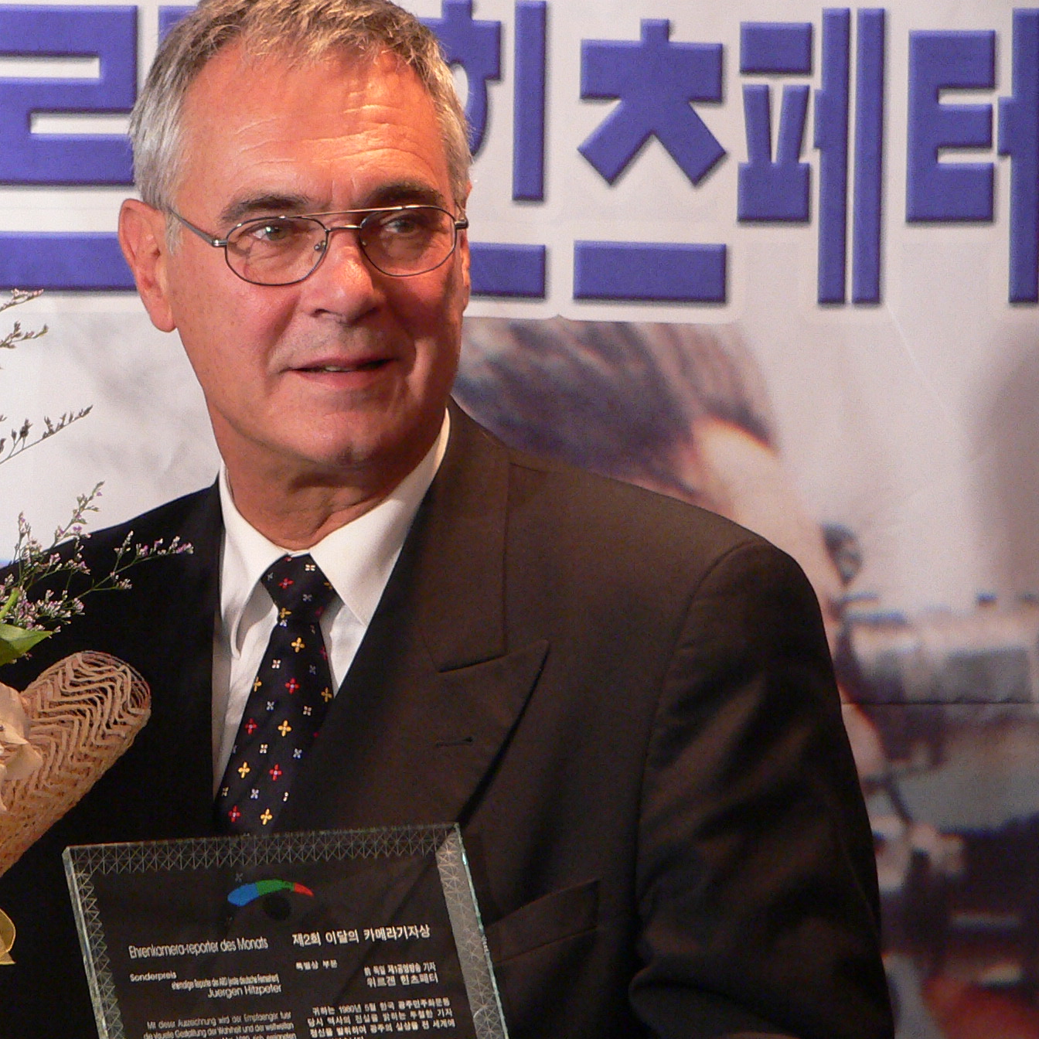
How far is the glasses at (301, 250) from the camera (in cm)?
320.8
